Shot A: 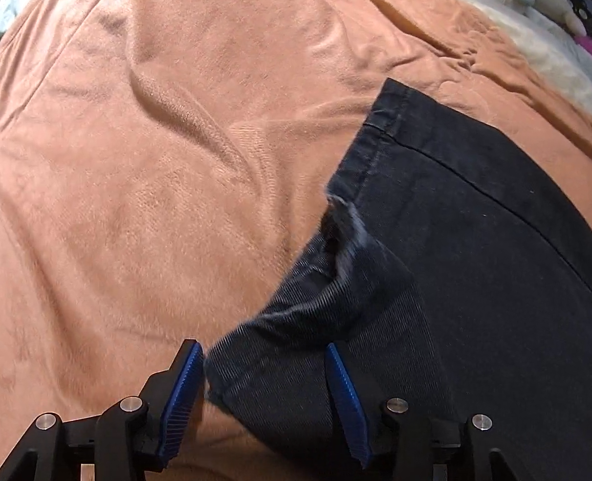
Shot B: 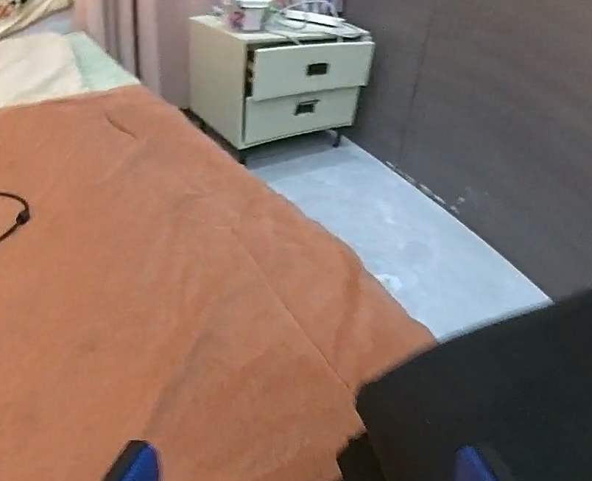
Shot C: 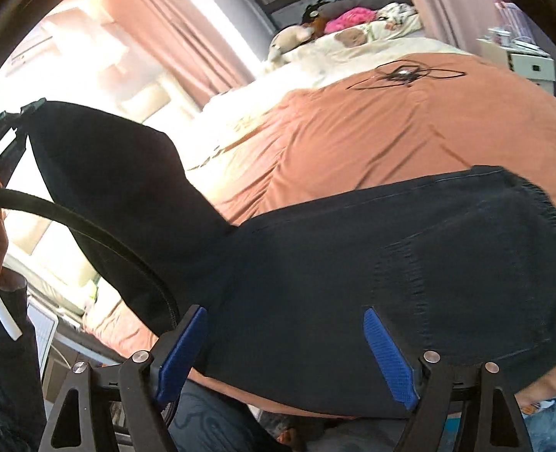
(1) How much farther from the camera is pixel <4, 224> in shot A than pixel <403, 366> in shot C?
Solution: 0.058 metres
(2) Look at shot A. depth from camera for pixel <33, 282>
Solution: 0.106 metres
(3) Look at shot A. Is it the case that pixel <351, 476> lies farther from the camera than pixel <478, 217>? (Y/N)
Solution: N
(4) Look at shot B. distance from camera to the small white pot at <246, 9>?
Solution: 1.077 metres
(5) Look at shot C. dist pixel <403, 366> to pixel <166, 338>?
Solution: 0.088 metres
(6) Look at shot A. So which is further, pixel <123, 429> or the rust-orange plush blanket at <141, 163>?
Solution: The rust-orange plush blanket at <141, 163>
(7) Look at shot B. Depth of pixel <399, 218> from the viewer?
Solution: 1.213 metres
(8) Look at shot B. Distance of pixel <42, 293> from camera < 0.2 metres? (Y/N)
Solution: N
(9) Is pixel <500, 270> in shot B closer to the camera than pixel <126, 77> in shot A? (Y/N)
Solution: N
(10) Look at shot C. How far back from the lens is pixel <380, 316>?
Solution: 0.095 metres
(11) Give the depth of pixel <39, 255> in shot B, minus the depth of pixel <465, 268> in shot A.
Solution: 0.255 metres
